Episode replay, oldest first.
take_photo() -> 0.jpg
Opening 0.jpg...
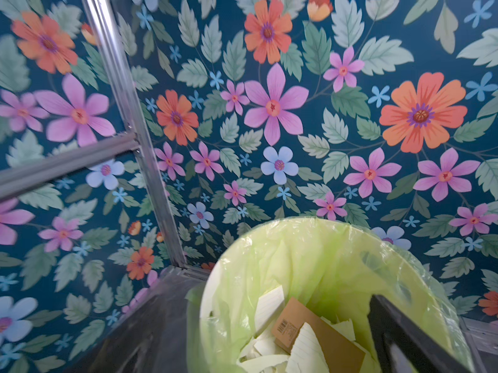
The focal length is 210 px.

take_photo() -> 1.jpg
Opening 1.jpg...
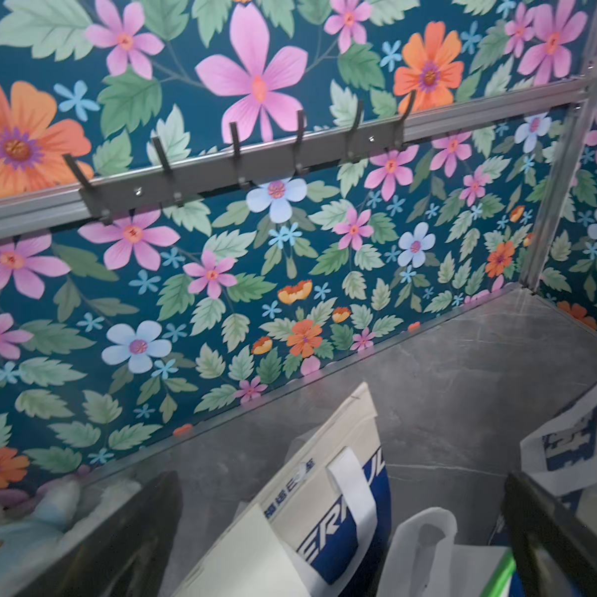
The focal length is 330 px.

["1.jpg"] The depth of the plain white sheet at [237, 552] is 9 in.
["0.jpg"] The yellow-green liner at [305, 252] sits 11 in from the gripper's fingertips.
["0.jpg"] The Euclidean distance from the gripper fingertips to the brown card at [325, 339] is 12 in.
